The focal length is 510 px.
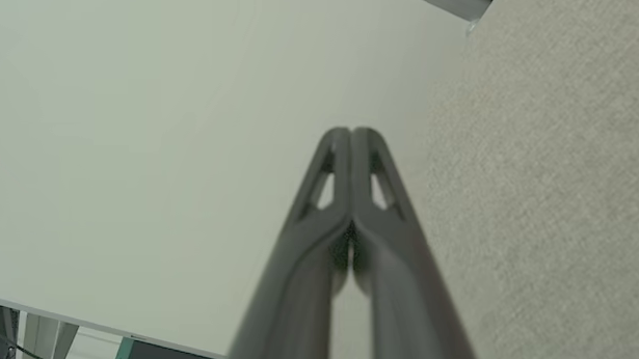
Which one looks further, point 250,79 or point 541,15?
point 250,79

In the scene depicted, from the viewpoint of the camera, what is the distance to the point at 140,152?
2.868 ft

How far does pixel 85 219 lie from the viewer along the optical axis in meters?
0.997

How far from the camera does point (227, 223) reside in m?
0.985

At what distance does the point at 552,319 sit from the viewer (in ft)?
0.677

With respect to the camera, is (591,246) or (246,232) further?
(246,232)

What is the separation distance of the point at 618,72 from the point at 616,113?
0.067ft

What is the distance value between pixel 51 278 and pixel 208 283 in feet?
1.082

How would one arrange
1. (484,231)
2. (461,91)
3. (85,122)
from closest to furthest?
(484,231) < (461,91) < (85,122)

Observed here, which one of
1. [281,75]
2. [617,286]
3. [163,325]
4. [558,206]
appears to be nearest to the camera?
[617,286]

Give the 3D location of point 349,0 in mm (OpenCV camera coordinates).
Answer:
(40, -243, 663)

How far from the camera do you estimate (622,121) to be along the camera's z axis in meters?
0.198

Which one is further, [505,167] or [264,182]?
[264,182]

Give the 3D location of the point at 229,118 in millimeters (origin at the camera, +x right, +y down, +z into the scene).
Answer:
(-142, -98, 813)

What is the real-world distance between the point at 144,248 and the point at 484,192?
89.2 cm

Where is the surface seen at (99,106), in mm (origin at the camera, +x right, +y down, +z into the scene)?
(-344, -117, 814)

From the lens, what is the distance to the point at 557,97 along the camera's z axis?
0.801ft

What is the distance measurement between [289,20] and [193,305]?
728mm

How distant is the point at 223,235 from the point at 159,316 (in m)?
0.338

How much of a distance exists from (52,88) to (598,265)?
81.4cm

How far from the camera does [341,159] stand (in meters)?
0.088

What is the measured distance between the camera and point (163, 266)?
1085mm

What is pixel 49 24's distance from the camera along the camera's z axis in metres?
0.720
